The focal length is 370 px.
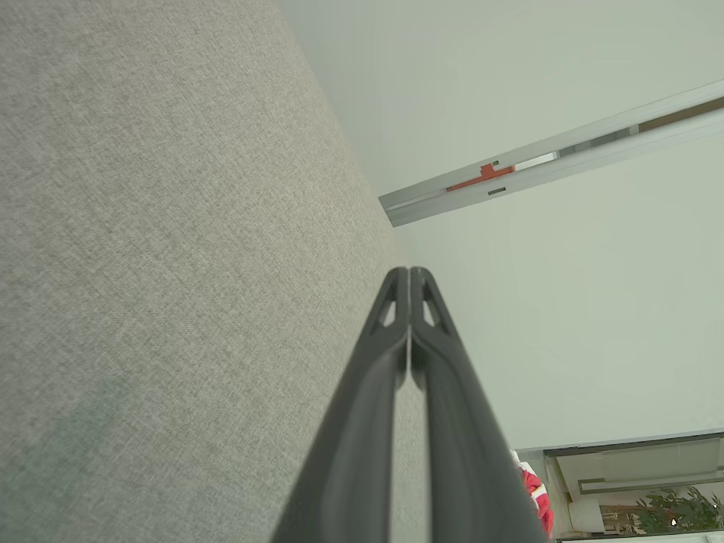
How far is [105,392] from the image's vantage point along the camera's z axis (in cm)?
14.9

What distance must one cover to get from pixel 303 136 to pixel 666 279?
822 millimetres

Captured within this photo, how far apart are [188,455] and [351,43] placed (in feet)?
2.144

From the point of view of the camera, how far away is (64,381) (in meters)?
0.139

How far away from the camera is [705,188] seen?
23.89 inches

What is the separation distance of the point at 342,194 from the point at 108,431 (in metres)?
0.259

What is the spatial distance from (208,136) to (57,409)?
15.2 cm

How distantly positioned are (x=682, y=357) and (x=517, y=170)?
25.85 inches

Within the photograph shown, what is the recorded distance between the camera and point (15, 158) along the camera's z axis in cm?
13.8

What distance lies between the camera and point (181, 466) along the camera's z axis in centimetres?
16.8

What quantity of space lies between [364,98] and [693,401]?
1124 millimetres

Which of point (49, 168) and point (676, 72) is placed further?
point (676, 72)

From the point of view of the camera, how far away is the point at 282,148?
0.281 metres

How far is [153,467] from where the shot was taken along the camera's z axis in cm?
15.8

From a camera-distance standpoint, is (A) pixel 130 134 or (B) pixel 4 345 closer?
(B) pixel 4 345

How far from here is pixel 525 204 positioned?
2.314 feet

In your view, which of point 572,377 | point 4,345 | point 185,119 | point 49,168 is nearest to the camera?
point 4,345

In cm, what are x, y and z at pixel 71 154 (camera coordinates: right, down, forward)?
(-11.7, -4.7, 15.5)

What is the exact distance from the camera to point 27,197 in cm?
14.0

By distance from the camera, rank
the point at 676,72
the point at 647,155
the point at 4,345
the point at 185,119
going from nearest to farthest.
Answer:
the point at 4,345 < the point at 185,119 < the point at 676,72 < the point at 647,155

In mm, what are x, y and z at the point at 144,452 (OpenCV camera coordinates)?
(-87, 73, 157)

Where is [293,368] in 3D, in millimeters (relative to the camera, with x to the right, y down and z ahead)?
(-42, 60, 237)
